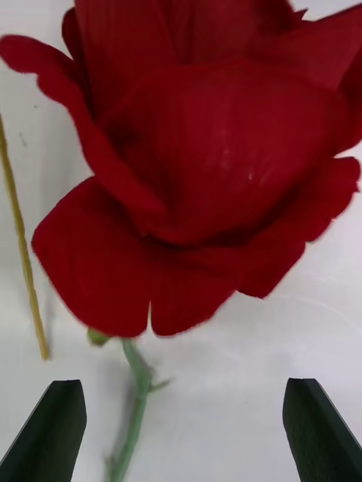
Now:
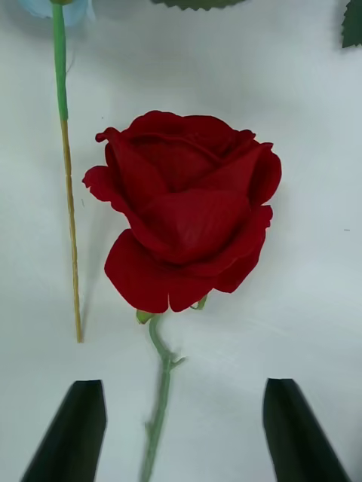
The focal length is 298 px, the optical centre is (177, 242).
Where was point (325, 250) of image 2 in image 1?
out of view
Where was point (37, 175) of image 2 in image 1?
out of view
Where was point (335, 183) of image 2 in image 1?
out of view
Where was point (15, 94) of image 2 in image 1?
out of view
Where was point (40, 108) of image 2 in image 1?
out of view
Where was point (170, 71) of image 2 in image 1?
out of view
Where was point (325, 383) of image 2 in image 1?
out of view
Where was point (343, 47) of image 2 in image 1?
out of view
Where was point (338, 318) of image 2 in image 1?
out of view
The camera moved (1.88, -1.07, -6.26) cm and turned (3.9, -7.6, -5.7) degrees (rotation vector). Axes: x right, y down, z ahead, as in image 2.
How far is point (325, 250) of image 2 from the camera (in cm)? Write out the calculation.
Match in image 1: out of view, so can't triangulate
Depth by eye ≈ 17.0 cm
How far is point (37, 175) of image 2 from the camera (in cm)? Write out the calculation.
Match in image 1: out of view, so can't triangulate
Depth by eye ≈ 17.4 cm
